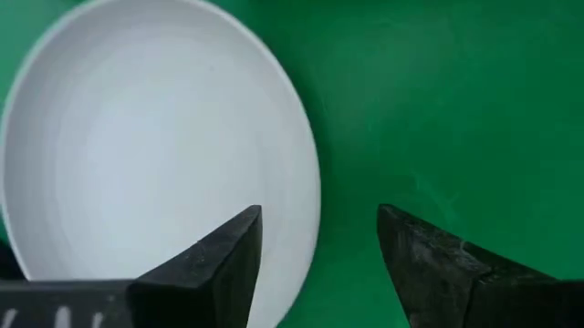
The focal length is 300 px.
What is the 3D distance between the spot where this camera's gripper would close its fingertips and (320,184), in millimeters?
43

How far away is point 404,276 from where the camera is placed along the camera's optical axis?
0.085m

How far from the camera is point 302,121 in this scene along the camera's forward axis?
14.2 cm

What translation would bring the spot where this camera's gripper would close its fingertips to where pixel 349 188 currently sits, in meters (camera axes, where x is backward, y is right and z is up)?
(-0.038, 0.018, 0.008)

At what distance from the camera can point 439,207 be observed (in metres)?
0.137

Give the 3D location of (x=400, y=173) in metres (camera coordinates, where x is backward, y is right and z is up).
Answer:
(-0.141, 0.050, -0.003)

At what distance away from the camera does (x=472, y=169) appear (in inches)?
5.22

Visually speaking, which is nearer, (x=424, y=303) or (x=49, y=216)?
(x=424, y=303)

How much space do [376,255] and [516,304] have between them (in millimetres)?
101

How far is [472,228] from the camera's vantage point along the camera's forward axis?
135 mm

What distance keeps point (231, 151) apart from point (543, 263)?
0.155 meters

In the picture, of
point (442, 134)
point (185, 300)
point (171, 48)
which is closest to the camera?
point (185, 300)

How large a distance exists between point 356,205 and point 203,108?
9.7cm

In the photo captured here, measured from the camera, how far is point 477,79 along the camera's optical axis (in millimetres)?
129

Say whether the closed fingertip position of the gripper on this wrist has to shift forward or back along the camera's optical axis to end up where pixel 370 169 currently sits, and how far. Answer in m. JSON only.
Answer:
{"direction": "forward", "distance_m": 0.035}

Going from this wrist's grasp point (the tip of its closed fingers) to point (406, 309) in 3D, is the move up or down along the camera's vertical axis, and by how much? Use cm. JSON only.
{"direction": "down", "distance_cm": 2.2}

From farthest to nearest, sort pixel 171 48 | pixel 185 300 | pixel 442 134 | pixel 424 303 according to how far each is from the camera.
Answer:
1. pixel 171 48
2. pixel 442 134
3. pixel 424 303
4. pixel 185 300

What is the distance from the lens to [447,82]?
0.132 meters

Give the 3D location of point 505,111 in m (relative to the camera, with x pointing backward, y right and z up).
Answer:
(-0.127, 0.092, 0.024)

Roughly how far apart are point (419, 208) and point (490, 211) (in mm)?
30

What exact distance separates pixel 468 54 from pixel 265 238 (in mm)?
131

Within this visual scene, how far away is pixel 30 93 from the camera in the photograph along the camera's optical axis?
6.68 inches

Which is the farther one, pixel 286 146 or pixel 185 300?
pixel 286 146

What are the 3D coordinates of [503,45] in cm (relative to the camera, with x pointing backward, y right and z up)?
(-12.6, 9.0, 5.3)

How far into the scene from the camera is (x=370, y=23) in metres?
0.139

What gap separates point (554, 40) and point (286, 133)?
12.0 centimetres

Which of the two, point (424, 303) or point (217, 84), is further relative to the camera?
point (217, 84)
